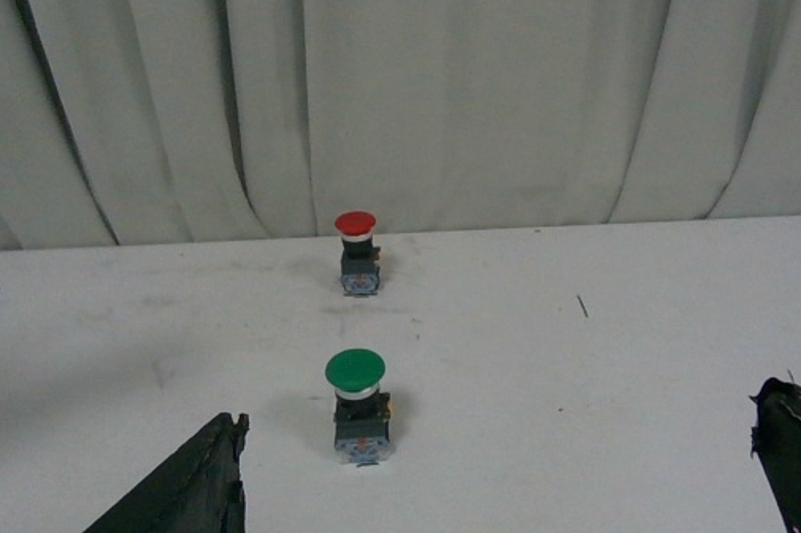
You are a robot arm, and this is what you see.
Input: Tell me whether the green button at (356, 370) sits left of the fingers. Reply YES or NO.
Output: YES
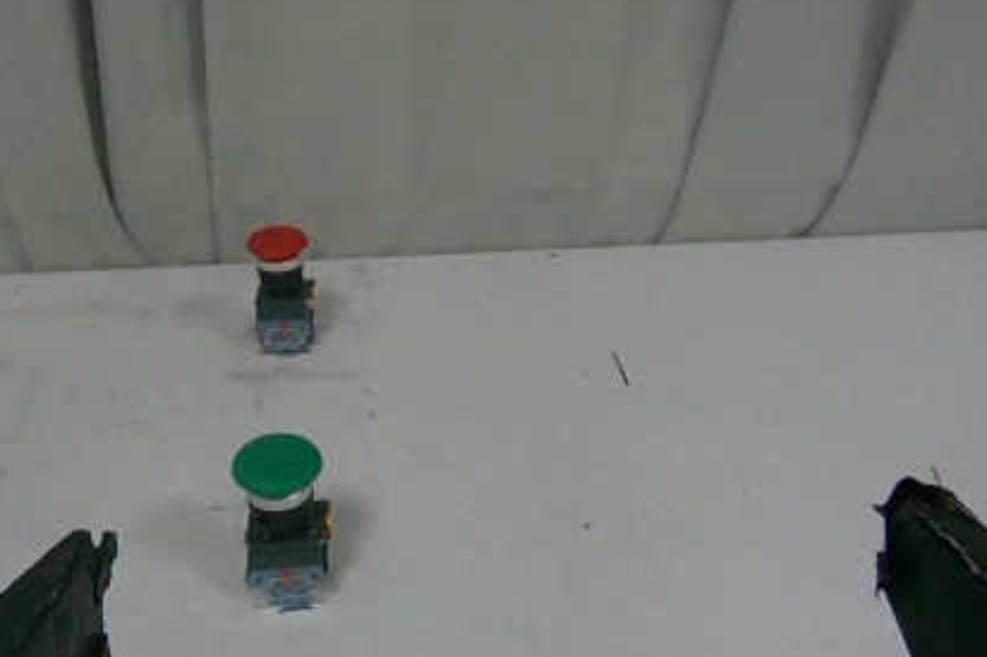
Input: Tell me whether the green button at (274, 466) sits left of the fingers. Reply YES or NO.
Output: YES
